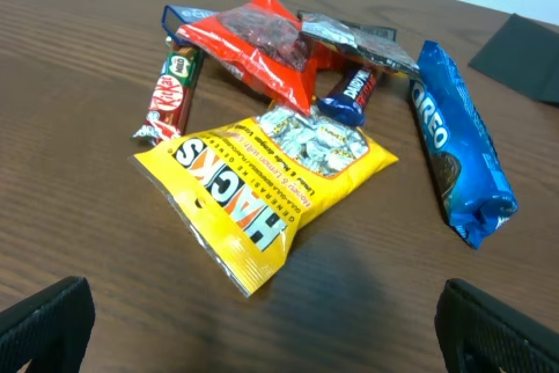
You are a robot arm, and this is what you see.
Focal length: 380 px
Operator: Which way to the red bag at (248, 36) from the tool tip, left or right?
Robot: From what I can see, left.
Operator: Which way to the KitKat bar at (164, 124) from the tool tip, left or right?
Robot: From what I can see, left.
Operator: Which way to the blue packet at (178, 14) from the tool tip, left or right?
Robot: From what I can see, left.
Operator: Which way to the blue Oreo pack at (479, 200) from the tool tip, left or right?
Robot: From what I can see, right.
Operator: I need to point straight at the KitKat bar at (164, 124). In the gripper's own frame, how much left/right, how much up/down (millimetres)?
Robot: Go 70 mm left and 21 mm down.
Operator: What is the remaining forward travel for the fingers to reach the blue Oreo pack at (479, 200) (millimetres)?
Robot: 141 mm more.
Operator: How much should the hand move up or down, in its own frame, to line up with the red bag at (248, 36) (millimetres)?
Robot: Move the gripper 34 mm up.
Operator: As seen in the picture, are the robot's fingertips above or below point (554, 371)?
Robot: In the picture, the robot's fingertips are above point (554, 371).
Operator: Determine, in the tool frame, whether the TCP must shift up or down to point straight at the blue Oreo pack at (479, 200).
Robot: Move down.
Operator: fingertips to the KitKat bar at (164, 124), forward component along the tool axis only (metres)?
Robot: 0.185 m from the fingertips.
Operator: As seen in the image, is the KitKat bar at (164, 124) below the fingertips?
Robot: No.
